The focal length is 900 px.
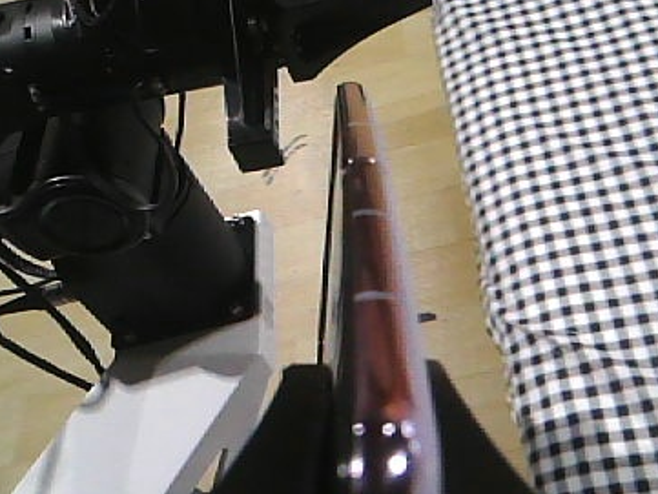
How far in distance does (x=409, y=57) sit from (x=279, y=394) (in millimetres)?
1768

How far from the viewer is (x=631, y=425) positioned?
28.56 inches

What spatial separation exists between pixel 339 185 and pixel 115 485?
426 millimetres

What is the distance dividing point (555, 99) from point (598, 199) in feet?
0.47

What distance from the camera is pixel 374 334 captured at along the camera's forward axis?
0.10 m

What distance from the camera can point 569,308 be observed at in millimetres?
804

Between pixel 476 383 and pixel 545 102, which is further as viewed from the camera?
pixel 476 383

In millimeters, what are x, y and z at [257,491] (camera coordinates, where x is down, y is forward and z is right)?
(23, 86, -6)

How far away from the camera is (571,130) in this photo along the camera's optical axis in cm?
90.4

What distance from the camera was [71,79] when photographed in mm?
399

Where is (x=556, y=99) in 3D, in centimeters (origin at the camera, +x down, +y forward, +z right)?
(-15.6, 93.6, 24.1)

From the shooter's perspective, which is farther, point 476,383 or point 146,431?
point 476,383

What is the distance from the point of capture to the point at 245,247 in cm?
58.1

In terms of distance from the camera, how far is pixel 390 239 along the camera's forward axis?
120mm

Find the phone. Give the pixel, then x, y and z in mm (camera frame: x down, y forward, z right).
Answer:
(363, 236), at (-1, 121, 5)

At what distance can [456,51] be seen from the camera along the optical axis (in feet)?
3.49

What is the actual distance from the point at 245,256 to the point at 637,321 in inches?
14.67
